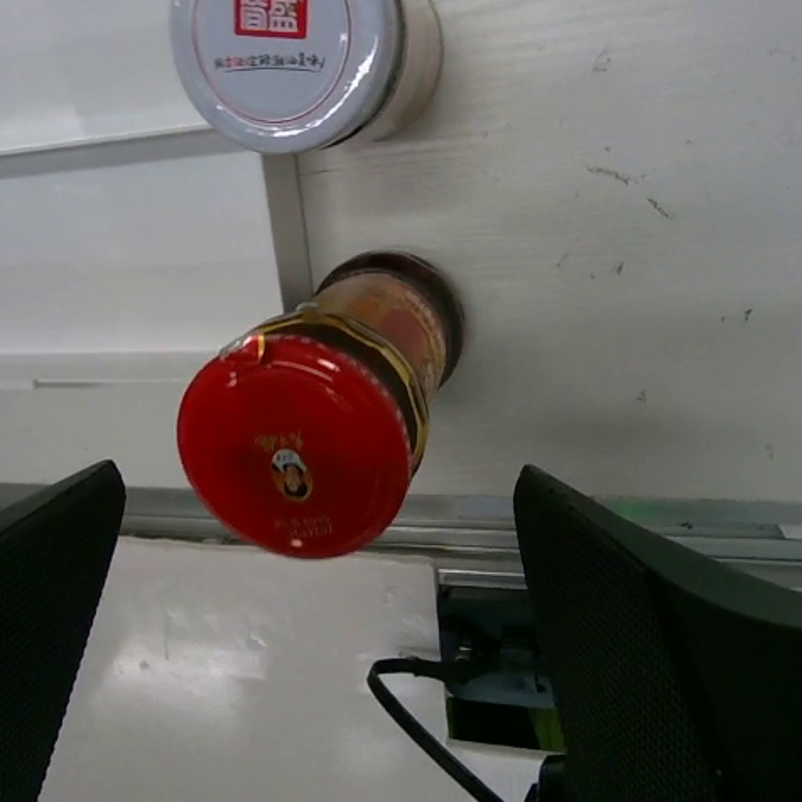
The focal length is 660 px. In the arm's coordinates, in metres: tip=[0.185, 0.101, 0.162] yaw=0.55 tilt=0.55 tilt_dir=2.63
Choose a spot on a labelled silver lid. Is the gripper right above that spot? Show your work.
Labelled silver lid: pixel (286, 71)
Where the gripper would land: (342, 442)
Offset right in the image ≈ -0.029 m
Offset up in the image ≈ 0.087 m
Image right, in the arm's axes = (cos(yaw), sin(yaw)) = (cos(0.55), sin(0.55)) = (0.853, 0.523)
Image up, in the arm's axes = (-sin(yaw), cos(yaw)) = (-0.523, 0.853)
Move = offset right × image right + offset up × image up = -0.029 × (0.853, 0.523) + 0.087 × (-0.523, 0.853) = (-0.070, 0.059) m
Target = tip + move = (0.185, 0.101) + (-0.070, 0.059) = (0.115, 0.160) m
Distance to move = √((-0.070)² + 0.059²) = 0.092 m
Lined up (within 0.02 m)? 0.092 ≥ 0.02, so no
